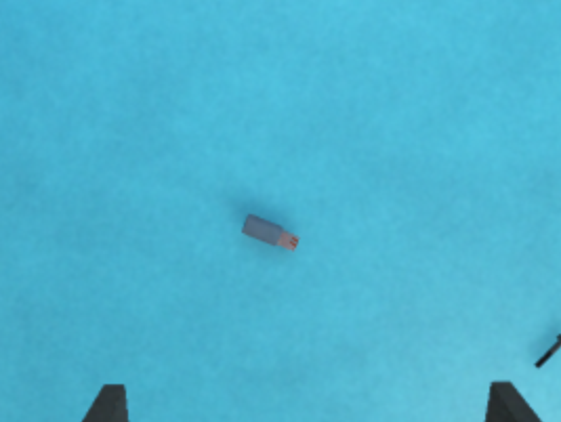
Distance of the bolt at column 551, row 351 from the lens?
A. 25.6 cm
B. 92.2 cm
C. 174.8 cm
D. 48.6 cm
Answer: D
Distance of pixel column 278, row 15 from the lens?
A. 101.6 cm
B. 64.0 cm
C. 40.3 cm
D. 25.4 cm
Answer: C
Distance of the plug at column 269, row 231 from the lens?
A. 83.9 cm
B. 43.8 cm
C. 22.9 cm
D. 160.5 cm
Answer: B
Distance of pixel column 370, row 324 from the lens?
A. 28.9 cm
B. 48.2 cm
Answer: B
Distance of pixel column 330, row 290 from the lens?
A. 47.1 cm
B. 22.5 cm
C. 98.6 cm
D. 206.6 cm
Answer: A
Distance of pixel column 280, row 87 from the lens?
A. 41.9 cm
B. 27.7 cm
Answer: A
